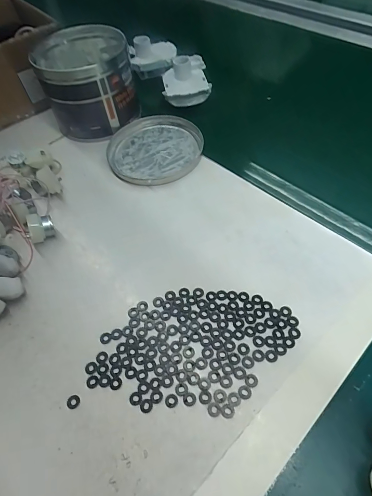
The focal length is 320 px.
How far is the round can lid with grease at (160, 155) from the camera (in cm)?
44.3
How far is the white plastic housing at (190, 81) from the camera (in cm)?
50.5
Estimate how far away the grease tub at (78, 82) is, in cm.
46.5
